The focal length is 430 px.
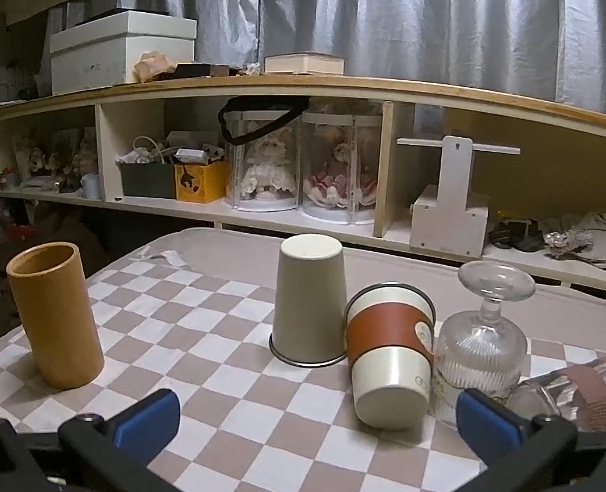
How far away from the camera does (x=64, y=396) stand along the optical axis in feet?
1.122

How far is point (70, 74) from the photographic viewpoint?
958 mm

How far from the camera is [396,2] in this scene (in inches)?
36.26

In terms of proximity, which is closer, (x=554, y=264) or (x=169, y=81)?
(x=554, y=264)

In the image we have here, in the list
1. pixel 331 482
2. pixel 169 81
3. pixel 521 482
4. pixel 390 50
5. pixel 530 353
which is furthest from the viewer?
pixel 390 50

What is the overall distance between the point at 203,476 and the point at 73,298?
0.188 m

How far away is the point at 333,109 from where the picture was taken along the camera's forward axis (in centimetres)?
82.5

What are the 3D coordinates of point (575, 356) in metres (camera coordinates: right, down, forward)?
(0.305, 0.119, 0.406)

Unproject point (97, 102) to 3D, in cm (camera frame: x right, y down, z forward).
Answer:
(-50.5, -36.1, 94.6)

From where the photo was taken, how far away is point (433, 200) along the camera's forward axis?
755 mm

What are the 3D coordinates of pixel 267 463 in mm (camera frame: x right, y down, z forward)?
(-27, 158, 288)

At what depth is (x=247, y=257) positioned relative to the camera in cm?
74.7

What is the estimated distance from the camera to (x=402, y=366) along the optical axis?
307mm

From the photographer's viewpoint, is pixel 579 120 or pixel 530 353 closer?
pixel 530 353

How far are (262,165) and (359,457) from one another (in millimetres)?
742

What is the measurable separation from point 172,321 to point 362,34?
2.700ft

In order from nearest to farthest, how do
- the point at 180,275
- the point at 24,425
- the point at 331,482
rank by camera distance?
the point at 331,482 < the point at 24,425 < the point at 180,275

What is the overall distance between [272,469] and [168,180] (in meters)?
0.857

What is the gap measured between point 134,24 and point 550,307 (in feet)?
3.347

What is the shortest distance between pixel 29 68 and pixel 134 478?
2.575 meters

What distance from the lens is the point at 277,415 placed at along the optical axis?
336 mm

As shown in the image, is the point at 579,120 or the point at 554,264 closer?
the point at 579,120

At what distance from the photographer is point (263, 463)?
288 mm
